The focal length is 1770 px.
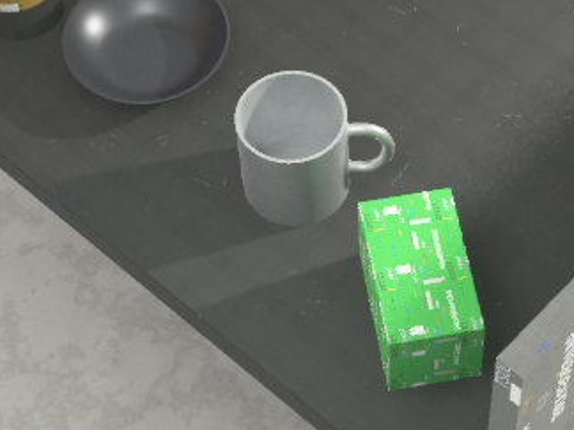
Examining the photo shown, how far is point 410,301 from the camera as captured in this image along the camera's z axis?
130.5 centimetres

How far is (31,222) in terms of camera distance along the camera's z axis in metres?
2.203

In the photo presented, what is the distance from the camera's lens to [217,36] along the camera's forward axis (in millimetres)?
1517

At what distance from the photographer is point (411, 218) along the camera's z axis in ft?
4.407

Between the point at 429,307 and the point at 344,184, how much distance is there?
168 mm

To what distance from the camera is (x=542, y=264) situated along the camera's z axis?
55.30 inches

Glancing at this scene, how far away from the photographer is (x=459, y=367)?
1.337 m

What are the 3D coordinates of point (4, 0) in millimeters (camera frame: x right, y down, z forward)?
(-237, -180, 1504)

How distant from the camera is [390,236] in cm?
133.6

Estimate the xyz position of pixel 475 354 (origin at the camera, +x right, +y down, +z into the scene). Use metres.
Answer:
(0.142, 0.105, 1.324)

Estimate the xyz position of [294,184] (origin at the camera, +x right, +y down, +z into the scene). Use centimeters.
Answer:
(0.6, -2.4, 138.3)

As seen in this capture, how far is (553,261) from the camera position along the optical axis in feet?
4.613

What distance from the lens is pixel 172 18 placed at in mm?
1546
